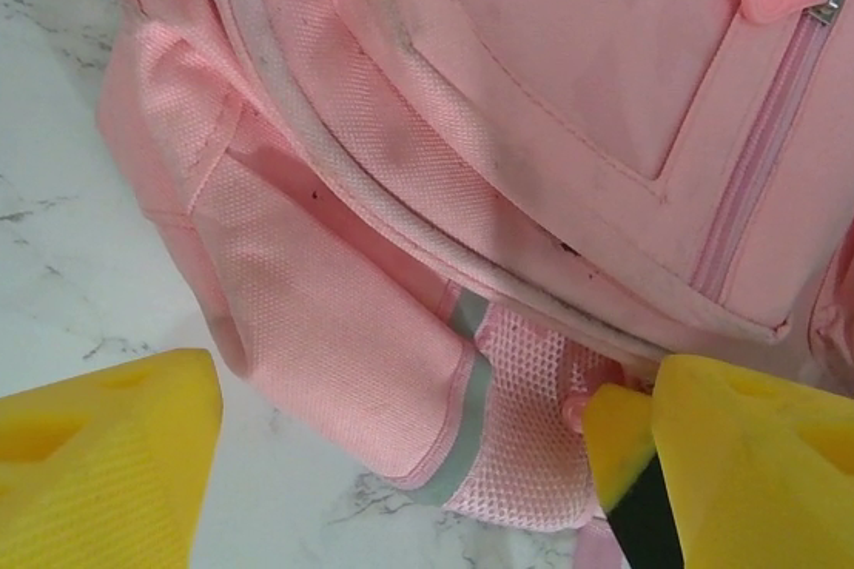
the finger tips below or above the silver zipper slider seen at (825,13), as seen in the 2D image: below
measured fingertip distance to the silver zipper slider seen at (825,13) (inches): 6
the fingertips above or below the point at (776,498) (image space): above
